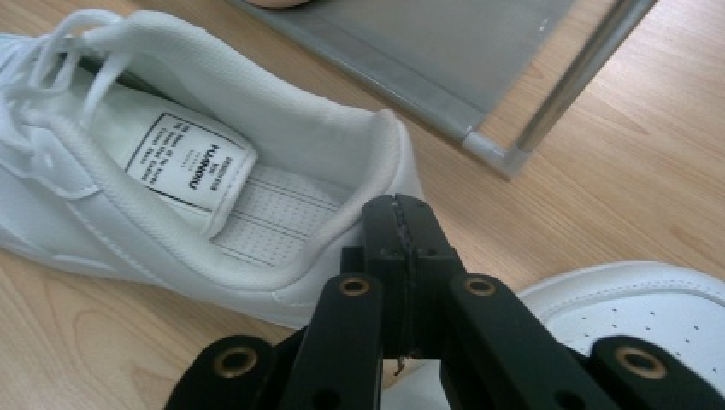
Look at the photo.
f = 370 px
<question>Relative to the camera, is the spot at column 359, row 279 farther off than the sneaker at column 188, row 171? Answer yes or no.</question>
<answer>no</answer>
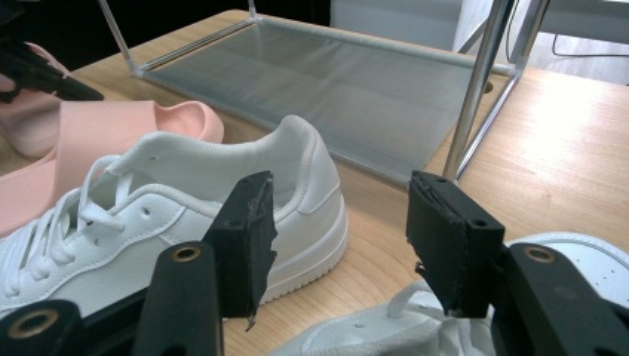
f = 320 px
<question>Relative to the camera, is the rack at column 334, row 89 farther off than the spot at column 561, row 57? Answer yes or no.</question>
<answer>no</answer>
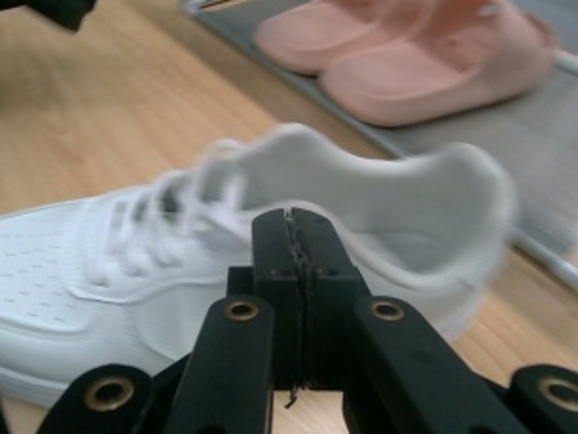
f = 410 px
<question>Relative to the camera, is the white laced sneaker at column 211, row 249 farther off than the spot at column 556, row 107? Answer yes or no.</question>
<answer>no</answer>
